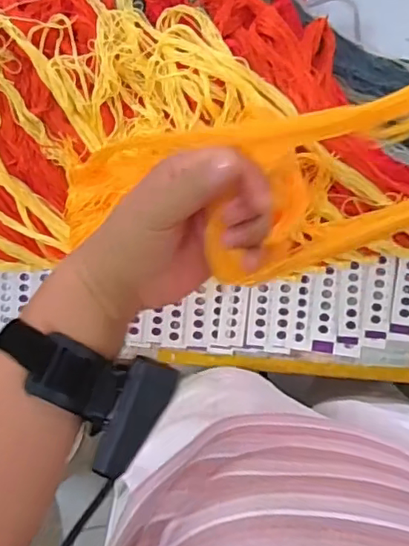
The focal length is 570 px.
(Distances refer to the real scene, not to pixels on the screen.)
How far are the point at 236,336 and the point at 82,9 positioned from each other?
41.3cm

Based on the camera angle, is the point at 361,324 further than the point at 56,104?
Yes

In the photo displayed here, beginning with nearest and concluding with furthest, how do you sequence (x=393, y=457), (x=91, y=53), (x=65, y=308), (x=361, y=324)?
(x=65, y=308), (x=393, y=457), (x=91, y=53), (x=361, y=324)

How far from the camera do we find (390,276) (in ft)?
2.219

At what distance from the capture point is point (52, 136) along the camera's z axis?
622 mm

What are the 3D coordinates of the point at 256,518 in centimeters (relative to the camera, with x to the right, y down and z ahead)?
(2.6, 13.1, 33.4)

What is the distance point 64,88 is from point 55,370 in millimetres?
387

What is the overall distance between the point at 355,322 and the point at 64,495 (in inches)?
23.55

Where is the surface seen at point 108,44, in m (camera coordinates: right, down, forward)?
(-0.105, -0.249, 0.587)

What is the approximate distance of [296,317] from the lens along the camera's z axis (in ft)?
2.242

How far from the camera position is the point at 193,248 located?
0.363m

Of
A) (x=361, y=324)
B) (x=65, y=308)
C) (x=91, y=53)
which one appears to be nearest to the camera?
(x=65, y=308)

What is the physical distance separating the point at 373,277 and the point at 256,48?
28.9cm

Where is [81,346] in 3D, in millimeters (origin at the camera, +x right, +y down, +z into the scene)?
(-72, 41, 331)

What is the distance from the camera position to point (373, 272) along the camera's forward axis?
0.676m

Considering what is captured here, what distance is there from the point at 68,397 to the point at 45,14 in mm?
475

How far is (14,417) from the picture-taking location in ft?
1.001

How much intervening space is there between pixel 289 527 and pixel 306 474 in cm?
4.4

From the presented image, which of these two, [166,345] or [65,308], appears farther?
[166,345]

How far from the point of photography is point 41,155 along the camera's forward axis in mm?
626

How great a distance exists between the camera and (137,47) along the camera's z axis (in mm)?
591

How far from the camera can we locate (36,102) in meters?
0.611

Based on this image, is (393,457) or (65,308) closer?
(65,308)
